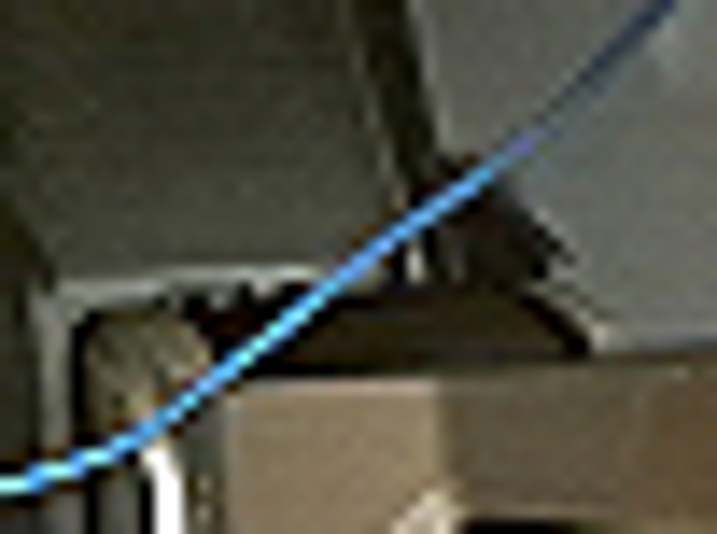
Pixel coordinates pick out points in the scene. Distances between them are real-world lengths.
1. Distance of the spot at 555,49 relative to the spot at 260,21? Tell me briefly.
roughly 5.3 inches
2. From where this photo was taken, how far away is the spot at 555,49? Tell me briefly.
23.3 inches from the camera.
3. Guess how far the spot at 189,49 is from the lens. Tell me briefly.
The camera is 20.5 inches from the spot at 189,49.
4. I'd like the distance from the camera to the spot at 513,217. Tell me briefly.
Approximately 21.2 inches.
